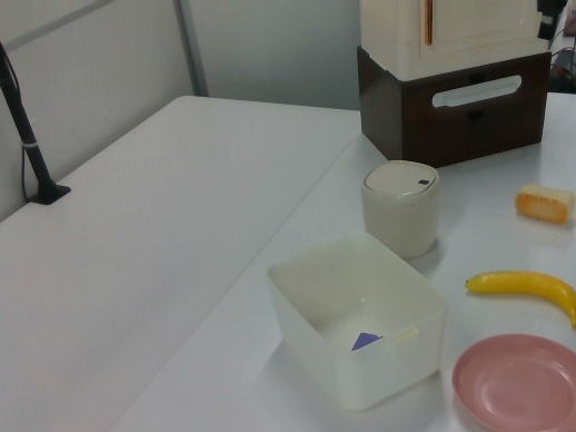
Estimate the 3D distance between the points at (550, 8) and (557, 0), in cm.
2.4
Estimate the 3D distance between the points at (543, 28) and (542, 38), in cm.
1.8
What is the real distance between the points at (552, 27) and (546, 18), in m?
0.018
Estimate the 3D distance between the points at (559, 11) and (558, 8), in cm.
1.7
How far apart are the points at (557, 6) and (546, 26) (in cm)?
3.3
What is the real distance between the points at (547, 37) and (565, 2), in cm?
5.7
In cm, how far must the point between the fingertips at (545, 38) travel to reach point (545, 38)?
0.8
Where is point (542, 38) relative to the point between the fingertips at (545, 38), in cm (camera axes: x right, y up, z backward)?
-0.6, -0.1, 0.4
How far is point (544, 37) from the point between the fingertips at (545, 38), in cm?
0.8
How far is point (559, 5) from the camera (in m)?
1.004
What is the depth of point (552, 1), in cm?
96.9
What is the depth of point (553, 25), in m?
1.024
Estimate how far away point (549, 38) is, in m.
1.037
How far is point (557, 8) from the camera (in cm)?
100.1
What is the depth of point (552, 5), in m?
0.976
